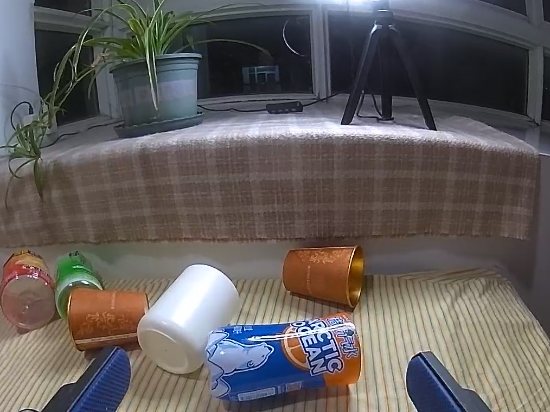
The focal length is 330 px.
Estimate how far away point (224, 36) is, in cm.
95.1
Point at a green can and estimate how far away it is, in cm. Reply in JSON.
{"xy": [74, 270], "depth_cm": 37.8}
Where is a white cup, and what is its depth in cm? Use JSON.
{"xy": [201, 302], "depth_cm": 31.2}
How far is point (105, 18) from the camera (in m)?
0.843
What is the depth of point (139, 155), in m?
0.379
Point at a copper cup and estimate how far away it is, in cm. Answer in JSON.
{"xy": [318, 272], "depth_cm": 37.1}
